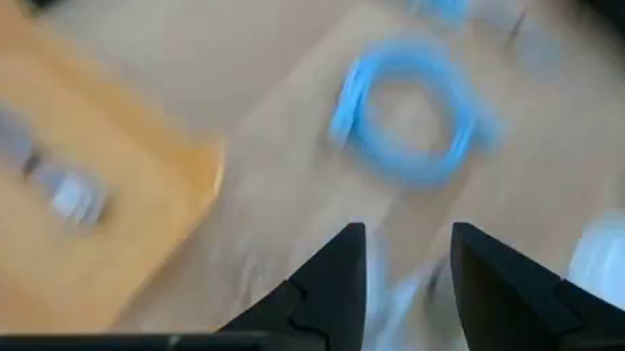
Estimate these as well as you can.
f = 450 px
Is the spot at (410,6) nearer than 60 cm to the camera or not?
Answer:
Yes.
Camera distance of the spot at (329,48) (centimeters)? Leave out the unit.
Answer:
40.6
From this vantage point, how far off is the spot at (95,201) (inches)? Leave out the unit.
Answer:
12.5
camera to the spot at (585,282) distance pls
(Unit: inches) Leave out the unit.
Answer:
8.7
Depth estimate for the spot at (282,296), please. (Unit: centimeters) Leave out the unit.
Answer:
7.1
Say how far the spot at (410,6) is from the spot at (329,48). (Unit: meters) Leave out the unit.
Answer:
0.110
